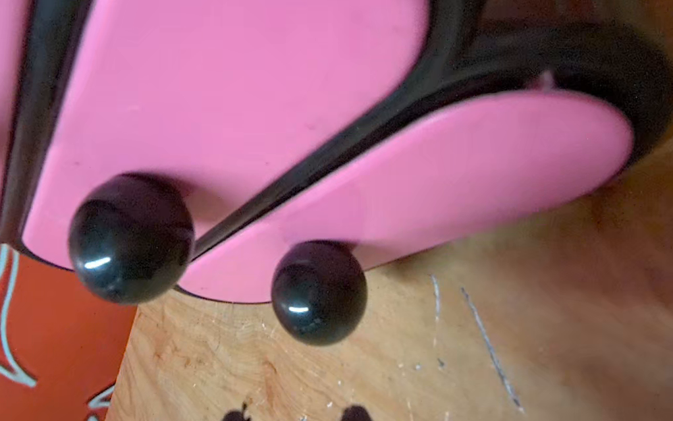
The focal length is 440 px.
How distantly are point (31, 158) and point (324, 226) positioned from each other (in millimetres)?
75

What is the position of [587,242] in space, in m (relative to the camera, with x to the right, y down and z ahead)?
(0.061, 0.007, 0.116)

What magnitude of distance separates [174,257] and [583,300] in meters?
0.10

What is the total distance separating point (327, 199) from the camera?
0.11 m

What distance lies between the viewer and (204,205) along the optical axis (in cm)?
11.5

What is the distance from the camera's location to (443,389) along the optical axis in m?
0.14

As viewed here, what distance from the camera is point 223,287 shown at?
0.561ft

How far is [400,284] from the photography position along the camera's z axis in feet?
0.53

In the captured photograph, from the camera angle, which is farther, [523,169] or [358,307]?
[358,307]

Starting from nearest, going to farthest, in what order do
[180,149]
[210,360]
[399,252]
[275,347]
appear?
[180,149]
[399,252]
[275,347]
[210,360]

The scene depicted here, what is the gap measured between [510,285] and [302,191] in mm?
64

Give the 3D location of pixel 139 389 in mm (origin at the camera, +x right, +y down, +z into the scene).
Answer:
(-171, 142, 373)

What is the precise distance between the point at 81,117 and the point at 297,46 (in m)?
0.05

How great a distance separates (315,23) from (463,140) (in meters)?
0.04

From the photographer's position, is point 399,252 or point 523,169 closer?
point 523,169

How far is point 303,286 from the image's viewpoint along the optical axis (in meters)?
0.12

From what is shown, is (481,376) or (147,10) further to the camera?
(481,376)

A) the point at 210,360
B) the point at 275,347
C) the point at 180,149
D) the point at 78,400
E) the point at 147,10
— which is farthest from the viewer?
the point at 78,400

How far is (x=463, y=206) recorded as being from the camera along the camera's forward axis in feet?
0.37

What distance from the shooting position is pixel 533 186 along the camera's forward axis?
10.4 centimetres

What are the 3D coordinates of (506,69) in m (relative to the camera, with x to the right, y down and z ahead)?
(0.027, -0.022, 0.074)

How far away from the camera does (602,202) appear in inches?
4.51
